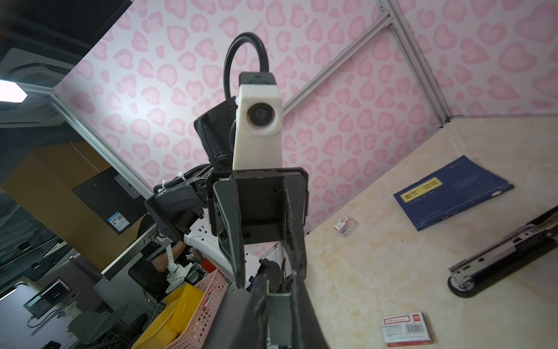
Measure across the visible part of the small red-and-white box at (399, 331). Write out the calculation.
Physical size ≈ 6.8 cm
Edges: (383, 334), (426, 327)
Size in the image = √((426 − 383)² + (334 − 327)²) = 44 px
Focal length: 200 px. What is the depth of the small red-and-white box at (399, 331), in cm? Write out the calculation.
Distance from the camera = focal length × physical size / size in the image = 200 × 6.8 / 44 = 30.9 cm
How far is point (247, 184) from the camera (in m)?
0.179
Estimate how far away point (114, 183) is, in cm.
81.2
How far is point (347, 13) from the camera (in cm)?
65.1
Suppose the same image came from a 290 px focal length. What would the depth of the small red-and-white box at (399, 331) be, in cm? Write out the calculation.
Distance from the camera = focal length × physical size / size in the image = 290 × 6.8 / 44 = 44.8 cm
